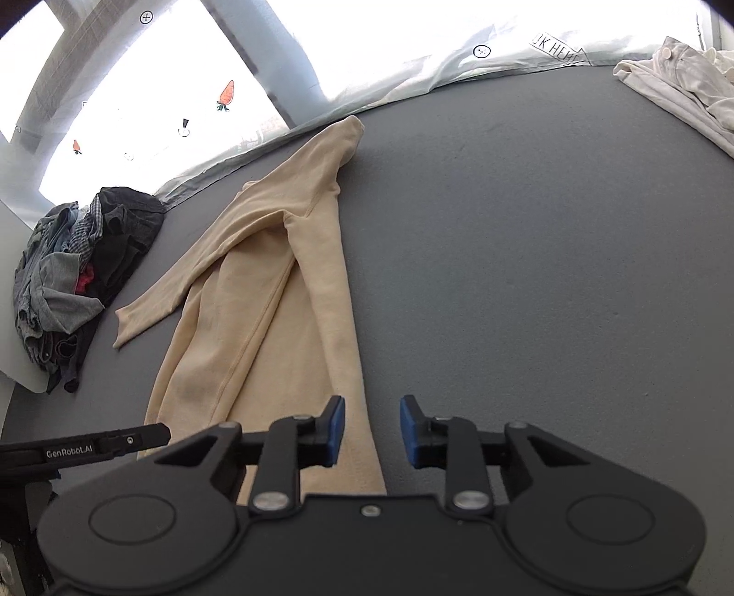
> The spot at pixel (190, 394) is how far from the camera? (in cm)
approximately 25.9 cm
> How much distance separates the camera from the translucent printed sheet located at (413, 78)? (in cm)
approximately 43.9 cm
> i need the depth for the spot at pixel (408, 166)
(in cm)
approximately 34.1 cm
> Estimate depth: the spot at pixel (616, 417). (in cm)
approximately 15.0 cm
